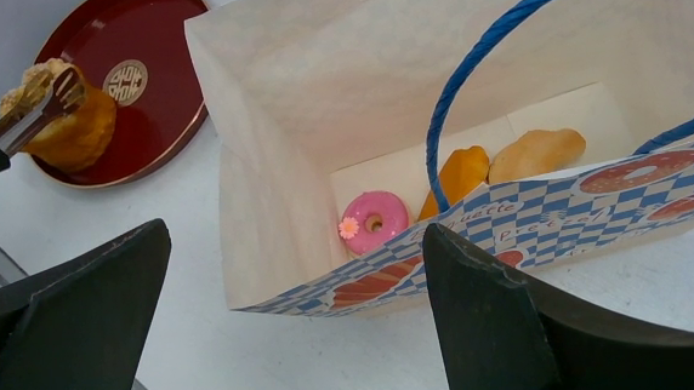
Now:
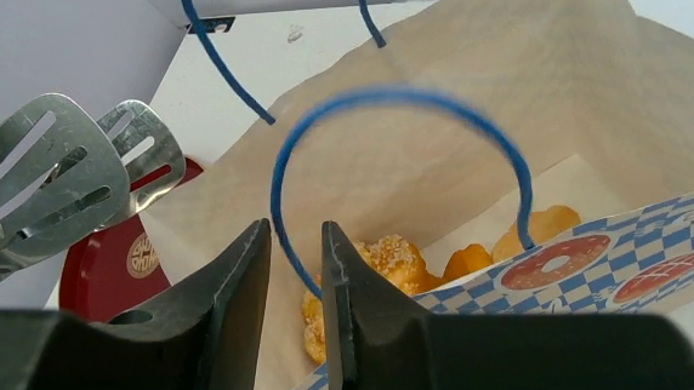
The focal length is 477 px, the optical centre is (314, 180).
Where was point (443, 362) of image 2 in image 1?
on the gripper
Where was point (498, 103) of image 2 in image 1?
[571, 1]
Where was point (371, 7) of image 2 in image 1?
out of view
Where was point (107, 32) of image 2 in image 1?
out of view
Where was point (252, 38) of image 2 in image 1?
out of view
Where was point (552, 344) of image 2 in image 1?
on the gripper
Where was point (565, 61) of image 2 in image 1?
out of view
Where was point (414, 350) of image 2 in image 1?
on the gripper
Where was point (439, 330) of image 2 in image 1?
on the gripper
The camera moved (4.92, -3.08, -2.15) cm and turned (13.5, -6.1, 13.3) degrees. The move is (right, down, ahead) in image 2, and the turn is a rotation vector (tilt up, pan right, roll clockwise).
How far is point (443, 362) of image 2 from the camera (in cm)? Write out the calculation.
Same point in image 1: it moves with the camera, so can't triangulate
Estimated depth ≈ 3.3 cm
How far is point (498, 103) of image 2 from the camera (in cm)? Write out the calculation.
Same point in image 1: (571, 1)
Lens distortion: small
Corrected for the turn = (571, 1) rotated by (-13.5, 6.1, -13.3) degrees = (582, 55)
Disparity in x = 582 - 498 = 84 px
Pixels from centre = 582 - 314 = 268 px
Depth = (focal length * move right - pixels from centre * move ahead) / disparity = (477 * 4.92 - 268 * (-2.15)) / 84 = (2346.84 - (-576.2)) / 84 = 2923.04 / 84 = 34.8 cm
